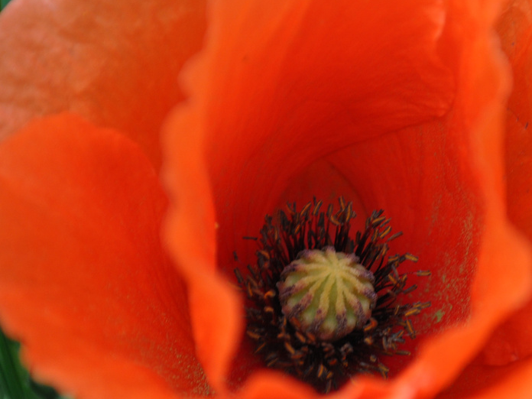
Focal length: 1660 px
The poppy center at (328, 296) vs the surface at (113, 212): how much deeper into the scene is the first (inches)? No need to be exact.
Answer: 1 inch
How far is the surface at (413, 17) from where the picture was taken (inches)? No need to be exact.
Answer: 6 inches
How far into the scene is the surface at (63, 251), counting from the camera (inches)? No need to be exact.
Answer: 5 inches
